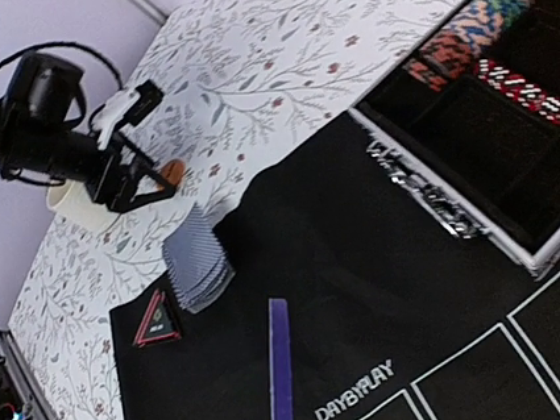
farther from camera (the surface at (344,108) vs the surface at (67,9)):
the surface at (67,9)
the surface at (103,410) range from camera:
18 in
the surface at (202,78) distance from lens:
25 in
